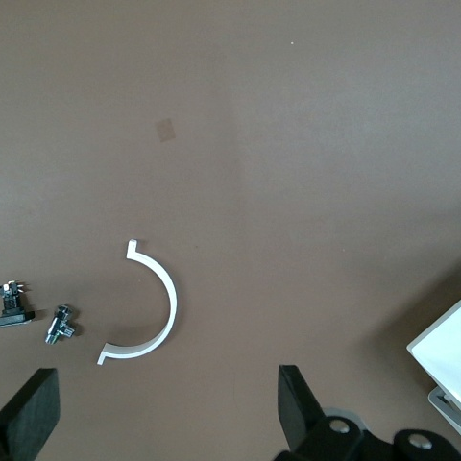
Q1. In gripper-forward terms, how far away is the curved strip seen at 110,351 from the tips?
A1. 15.3 inches.

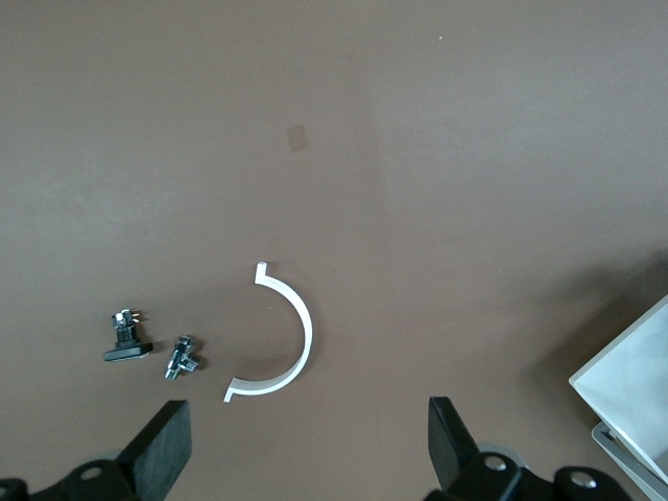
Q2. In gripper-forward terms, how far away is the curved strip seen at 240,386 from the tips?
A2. 14.7 inches.

